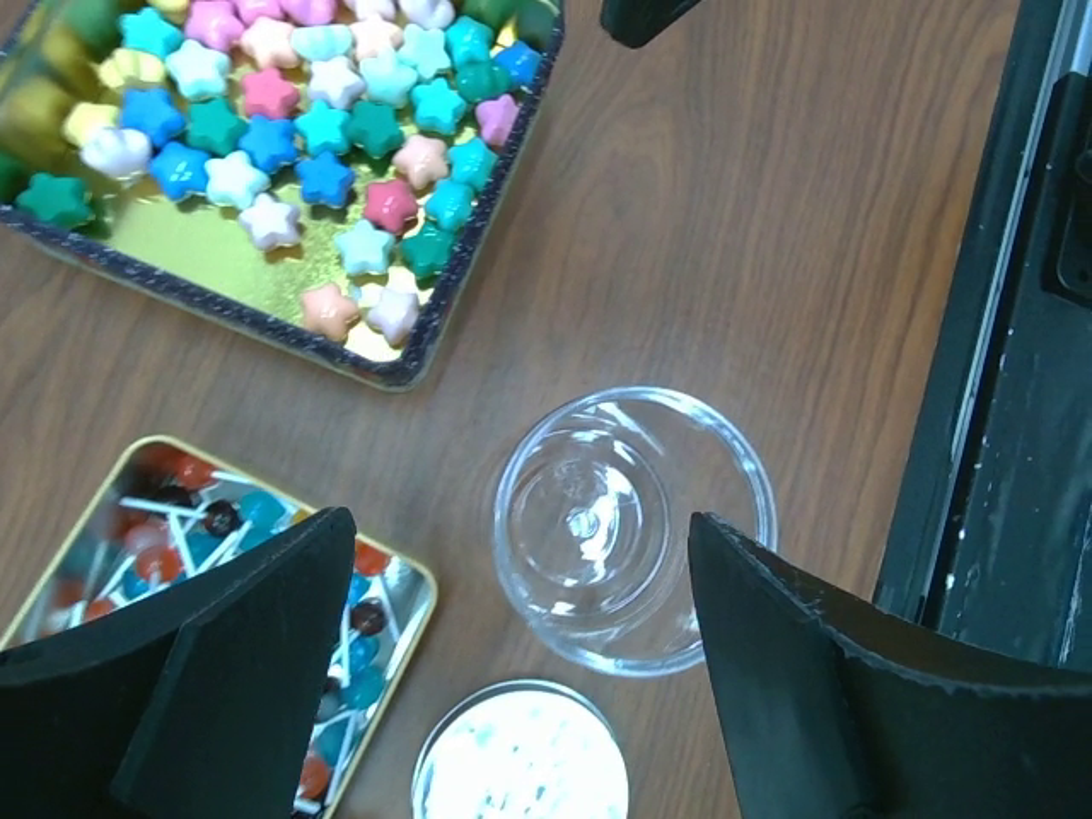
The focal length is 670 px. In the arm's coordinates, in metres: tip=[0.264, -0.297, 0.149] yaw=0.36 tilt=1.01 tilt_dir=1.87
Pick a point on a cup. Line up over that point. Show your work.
Cup: pixel (632, 521)
Where the gripper would land: (497, 526)
Error right in the picture ≈ 0.058 m
Error up in the picture ≈ 0.003 m
Picture right, in the arm's axes = (cos(yaw), sin(yaw)) = (cos(0.36), sin(0.36)) = (0.936, 0.352)
Picture up, in the arm's axes = (-sin(yaw), cos(yaw)) = (-0.352, 0.936)
Move = error right · picture right + error up · picture up = 0.058 · (0.936, 0.352) + 0.003 · (-0.352, 0.936) = (0.053, 0.023) m
Target = tip + move = (0.264, -0.297) + (0.053, 0.023) = (0.317, -0.274) m
Distance to move = √(0.053² + 0.023²) = 0.058 m
Lined up before the move (within 0.02 m)? 0.058 ≥ 0.02, so no
